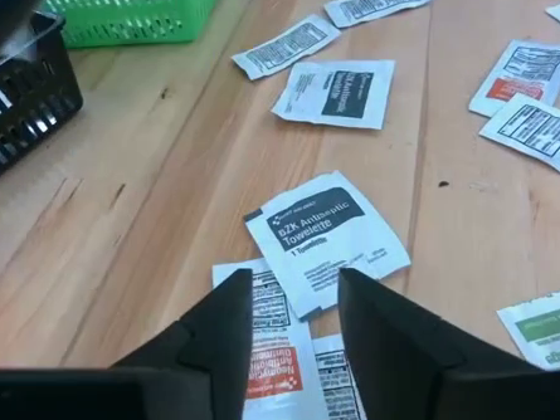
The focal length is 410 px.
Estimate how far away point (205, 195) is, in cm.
19.4
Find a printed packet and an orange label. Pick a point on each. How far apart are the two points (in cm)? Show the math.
Printed packet: pixel (530, 71), depth: about 20.0 cm
Orange label: pixel (276, 379), depth: about 13.8 cm
Gap across the image: about 18.1 cm
Depth gap = 20.0 - 13.8 = 6.2 cm
Distance = sqrt(gap across the image^2 + depth gap^2) = sqrt(18.1^2 + 6.2^2) = 19.1 cm
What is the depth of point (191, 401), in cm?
4.8
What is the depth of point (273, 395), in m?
0.14
